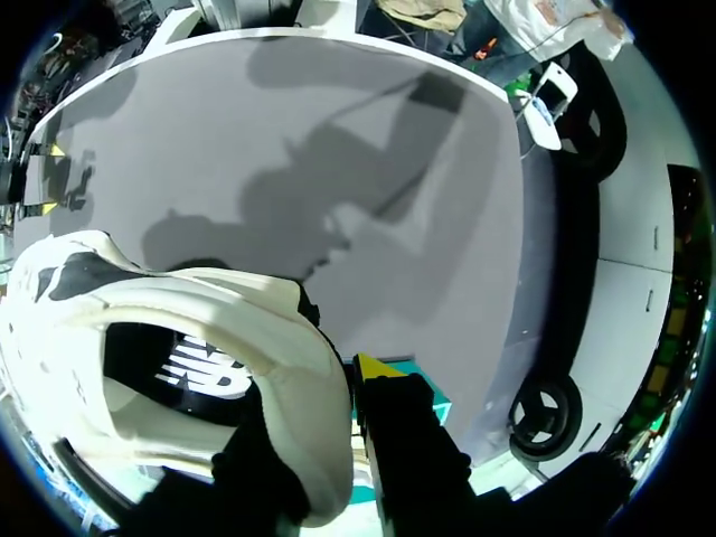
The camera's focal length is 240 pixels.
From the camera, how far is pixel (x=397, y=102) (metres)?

0.35 m

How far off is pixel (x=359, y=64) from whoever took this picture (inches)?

13 in

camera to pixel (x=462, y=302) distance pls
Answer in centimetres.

43 cm

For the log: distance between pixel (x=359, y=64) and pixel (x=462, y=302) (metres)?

0.51 m

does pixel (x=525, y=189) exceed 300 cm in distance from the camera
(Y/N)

N

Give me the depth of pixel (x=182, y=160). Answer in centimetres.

29 cm

